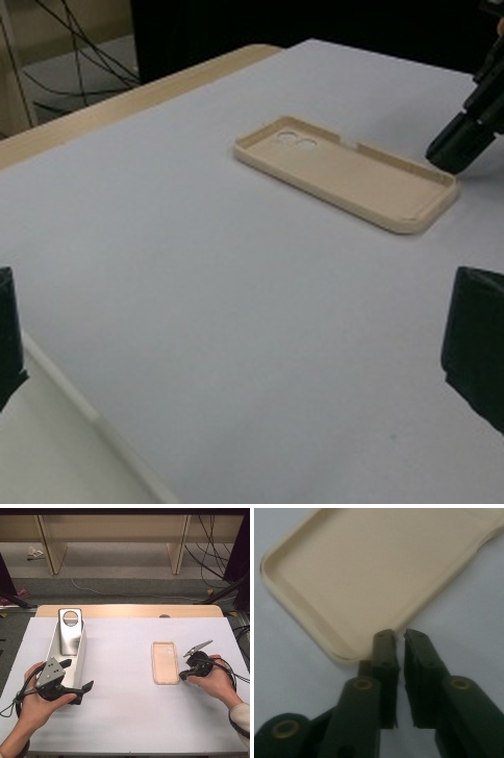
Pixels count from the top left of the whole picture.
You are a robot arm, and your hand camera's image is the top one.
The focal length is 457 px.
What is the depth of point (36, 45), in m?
1.576
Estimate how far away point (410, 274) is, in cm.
28.7
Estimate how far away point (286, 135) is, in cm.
42.2
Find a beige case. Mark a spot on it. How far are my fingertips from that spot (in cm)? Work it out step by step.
Where the fingertips would meet: pixel (233, 282), depth ≈ 11.4 cm
Beige case: pixel (345, 175), depth ≈ 37.0 cm
Forward = object depth − fingertip depth = 37.0 − 11.4 = 25.6 cm
Right of the fingertips ≈ 11.3 cm
Down from the fingertips ≈ -7.0 cm
Straight-line distance = √(forward² + right² + down²) = √(25.6² + 11.3² + (-7.0)²) = 28.8 cm
